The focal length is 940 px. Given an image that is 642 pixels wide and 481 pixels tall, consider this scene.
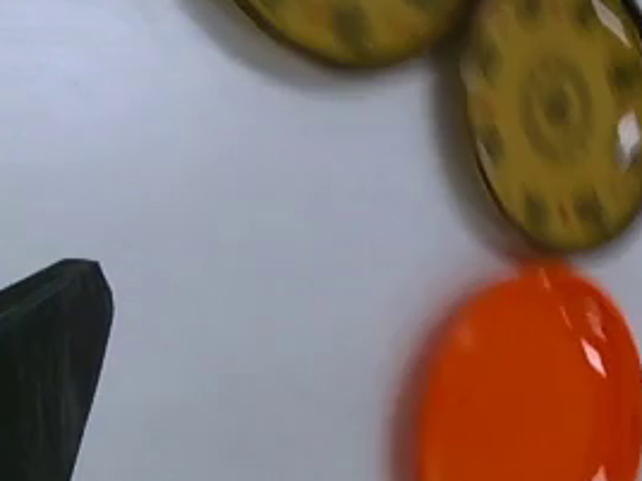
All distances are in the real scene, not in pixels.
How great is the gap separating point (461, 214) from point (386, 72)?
0.072 m

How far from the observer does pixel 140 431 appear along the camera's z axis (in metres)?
0.330

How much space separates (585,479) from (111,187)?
272mm

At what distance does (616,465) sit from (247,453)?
20.9cm

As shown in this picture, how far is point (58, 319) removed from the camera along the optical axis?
0.446 feet

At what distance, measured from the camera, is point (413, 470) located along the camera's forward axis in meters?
0.399

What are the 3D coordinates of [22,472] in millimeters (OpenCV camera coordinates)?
(-37, 29, 125)

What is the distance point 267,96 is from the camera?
357 millimetres

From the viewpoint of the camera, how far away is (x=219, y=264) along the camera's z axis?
1.136ft

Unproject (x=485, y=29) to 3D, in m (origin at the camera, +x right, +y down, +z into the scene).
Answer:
(0.074, -0.095, 0.412)

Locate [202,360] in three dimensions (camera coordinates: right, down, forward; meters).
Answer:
(-0.041, 0.042, 0.343)

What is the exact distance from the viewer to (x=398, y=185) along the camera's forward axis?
15.51 inches

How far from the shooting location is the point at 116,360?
1.065 feet

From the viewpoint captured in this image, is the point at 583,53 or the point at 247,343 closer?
the point at 247,343

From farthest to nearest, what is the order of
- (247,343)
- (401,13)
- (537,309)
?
(537,309) > (401,13) > (247,343)

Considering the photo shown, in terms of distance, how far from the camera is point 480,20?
408mm

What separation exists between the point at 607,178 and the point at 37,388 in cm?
38.8

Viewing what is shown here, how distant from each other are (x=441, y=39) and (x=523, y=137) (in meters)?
0.066

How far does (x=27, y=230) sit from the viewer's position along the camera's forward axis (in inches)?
12.09

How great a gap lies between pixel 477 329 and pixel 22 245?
0.198 meters

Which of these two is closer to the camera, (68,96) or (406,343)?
(68,96)

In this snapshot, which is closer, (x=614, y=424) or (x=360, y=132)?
(x=360, y=132)

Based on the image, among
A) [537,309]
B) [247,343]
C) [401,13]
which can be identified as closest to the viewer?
[247,343]
